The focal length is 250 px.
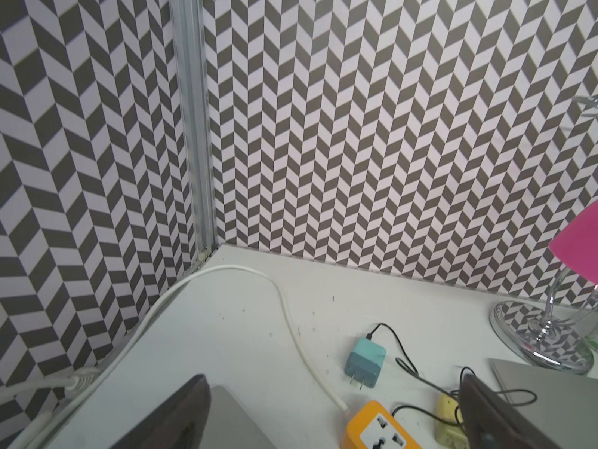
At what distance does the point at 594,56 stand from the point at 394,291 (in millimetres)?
450

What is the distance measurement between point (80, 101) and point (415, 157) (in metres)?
0.467

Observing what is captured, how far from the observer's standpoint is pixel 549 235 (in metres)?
0.472

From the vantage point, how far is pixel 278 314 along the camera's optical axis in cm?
38.7

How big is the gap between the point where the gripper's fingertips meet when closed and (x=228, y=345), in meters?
0.278

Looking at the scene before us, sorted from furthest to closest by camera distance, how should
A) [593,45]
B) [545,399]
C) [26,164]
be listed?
1. [593,45]
2. [545,399]
3. [26,164]

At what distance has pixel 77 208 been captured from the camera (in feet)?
0.959

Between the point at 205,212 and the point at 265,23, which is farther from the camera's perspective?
the point at 205,212

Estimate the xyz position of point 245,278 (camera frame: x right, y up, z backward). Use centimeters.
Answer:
(-9.4, -9.3, -45.6)

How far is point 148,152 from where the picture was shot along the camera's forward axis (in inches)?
15.05

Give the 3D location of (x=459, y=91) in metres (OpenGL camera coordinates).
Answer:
(0.257, 0.199, -0.395)

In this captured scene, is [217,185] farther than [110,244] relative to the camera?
Yes

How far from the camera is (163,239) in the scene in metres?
0.447

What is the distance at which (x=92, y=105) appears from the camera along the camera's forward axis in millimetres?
293

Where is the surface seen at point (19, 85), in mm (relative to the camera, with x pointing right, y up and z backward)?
(-233, 108, -230)

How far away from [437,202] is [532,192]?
0.562ft

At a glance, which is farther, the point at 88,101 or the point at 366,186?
the point at 366,186

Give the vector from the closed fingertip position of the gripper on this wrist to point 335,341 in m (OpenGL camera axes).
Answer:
(0.048, -0.105, -0.264)

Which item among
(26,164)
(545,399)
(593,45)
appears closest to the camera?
(26,164)

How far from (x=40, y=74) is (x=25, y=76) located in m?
0.012

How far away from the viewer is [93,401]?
26.7 centimetres

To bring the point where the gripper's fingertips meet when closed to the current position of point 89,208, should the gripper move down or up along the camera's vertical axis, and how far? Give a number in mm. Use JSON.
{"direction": "up", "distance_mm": 70}

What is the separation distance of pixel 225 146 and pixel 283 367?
1.217ft

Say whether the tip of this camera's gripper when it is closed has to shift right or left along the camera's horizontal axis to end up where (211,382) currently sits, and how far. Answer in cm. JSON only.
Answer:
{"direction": "left", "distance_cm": 10.6}

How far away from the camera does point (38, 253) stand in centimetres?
26.1

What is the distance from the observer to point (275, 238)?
54.8cm

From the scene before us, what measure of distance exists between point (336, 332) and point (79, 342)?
32.7 centimetres
